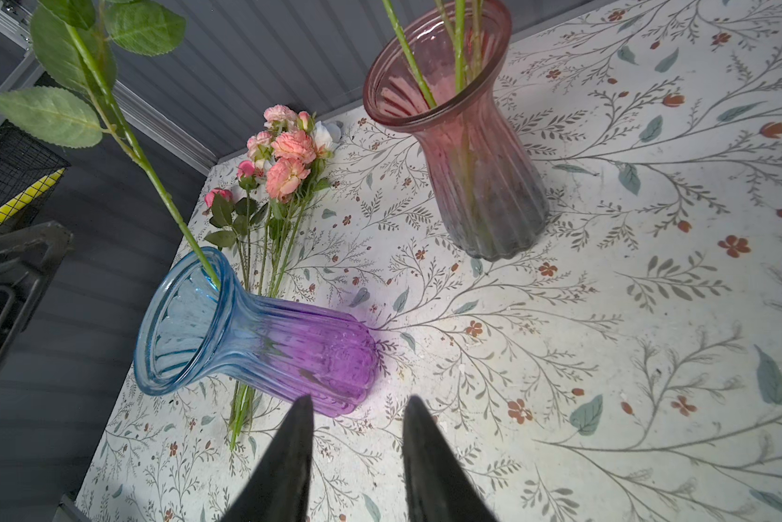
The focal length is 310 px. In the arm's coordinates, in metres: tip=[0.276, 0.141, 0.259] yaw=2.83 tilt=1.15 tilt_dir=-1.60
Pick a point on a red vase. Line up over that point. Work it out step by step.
Red vase: at (485, 179)
Where the gripper would land: (507, 444)
Error right in the image ≈ 0.049 m, ignoring height (the point only appears left of the landing spot because of the viewpoint)
Error up in the image ≈ 0.160 m
Image right, in the arm's axes = (cos(yaw), sin(yaw)) = (cos(2.83), sin(2.83)) = (-0.952, 0.307)
Image up, in the arm's axes = (-sin(yaw), cos(yaw)) = (-0.307, -0.952)
Move = error right · image right + error up · image up = 0.049 · (-0.952, 0.307) + 0.160 · (-0.307, -0.952) = (-0.096, -0.137) m
Target = tip + move = (0.276, 0.141) + (-0.096, -0.137) = (0.180, 0.004) m
Length of the move = √((-0.096)² + (-0.137)²) = 0.167 m
Lined up already (within 0.02 m)? 0.167 ≥ 0.02, so no
